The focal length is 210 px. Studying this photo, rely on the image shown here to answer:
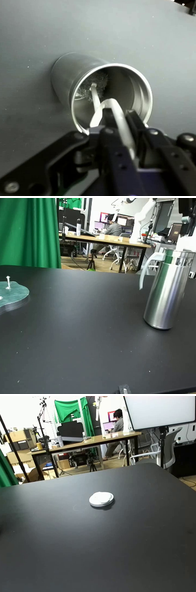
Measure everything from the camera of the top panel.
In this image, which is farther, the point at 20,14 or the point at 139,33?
the point at 139,33

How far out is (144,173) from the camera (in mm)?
97

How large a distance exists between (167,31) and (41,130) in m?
0.34

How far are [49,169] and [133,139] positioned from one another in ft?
0.23

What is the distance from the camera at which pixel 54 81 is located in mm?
376

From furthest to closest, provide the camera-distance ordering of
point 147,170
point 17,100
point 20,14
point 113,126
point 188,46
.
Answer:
point 188,46 → point 17,100 → point 20,14 → point 113,126 → point 147,170

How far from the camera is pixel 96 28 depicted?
427 millimetres

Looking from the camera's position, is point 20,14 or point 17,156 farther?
point 17,156

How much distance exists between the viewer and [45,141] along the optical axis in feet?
1.45

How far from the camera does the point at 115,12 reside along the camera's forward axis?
431mm

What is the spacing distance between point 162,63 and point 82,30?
189mm

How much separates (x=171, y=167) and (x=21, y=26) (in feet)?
1.26

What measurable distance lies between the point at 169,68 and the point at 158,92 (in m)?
0.06

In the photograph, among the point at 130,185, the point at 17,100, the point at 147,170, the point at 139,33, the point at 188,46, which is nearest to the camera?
the point at 130,185

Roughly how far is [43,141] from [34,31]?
223 millimetres

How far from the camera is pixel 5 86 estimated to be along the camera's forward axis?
403mm

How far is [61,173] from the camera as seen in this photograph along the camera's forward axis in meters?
0.10

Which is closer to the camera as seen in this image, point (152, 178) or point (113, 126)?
point (152, 178)

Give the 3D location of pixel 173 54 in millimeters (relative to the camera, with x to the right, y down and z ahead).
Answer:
(164, -95, 479)

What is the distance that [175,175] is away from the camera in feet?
0.29

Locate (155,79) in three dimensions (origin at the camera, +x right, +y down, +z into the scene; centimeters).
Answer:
(12.4, -4.1, 47.8)

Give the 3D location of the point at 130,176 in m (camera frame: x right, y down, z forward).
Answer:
(0.012, 0.030, 0.083)

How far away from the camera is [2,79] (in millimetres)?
399
